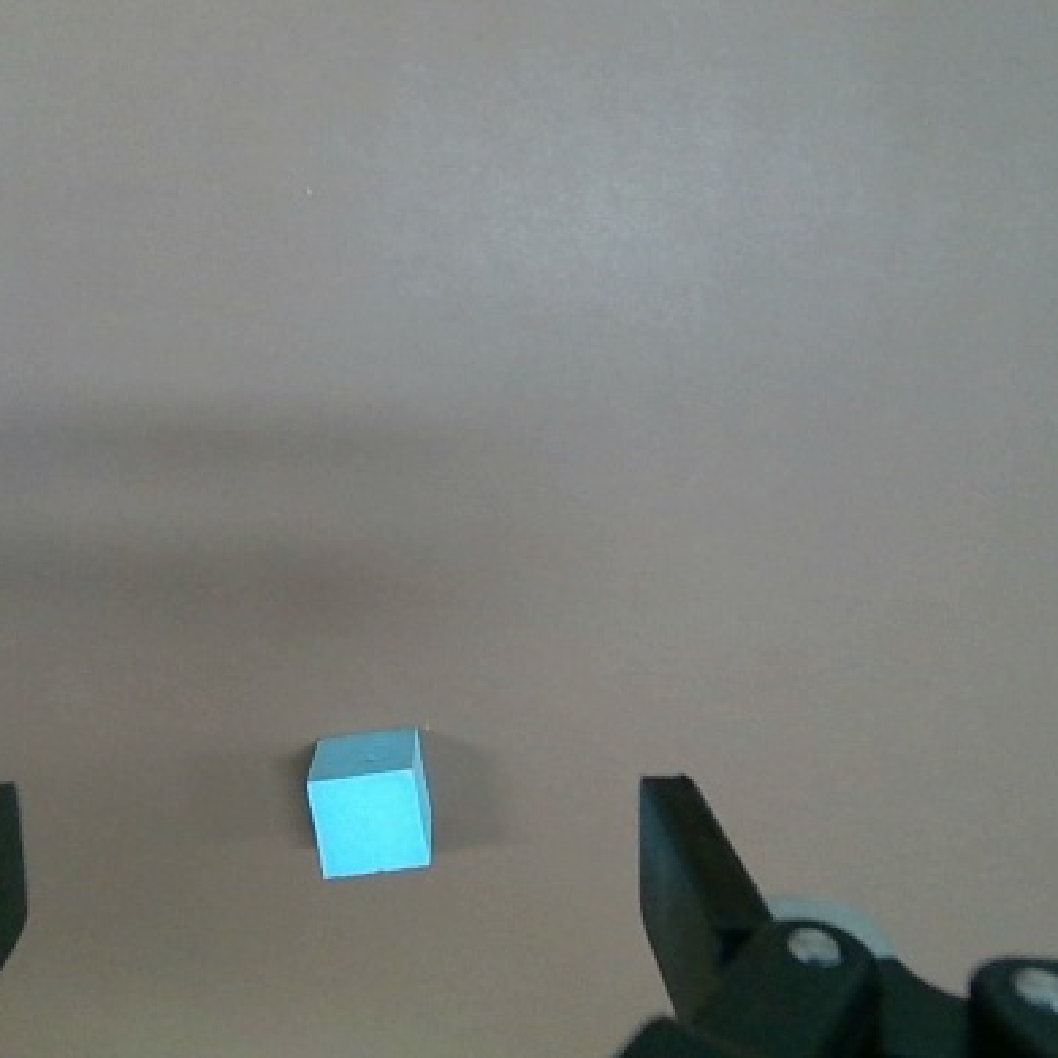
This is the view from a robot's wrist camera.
the loose light blue cube width estimate: 6.6 centimeters.
camera range to the loose light blue cube: 58.2 centimeters.
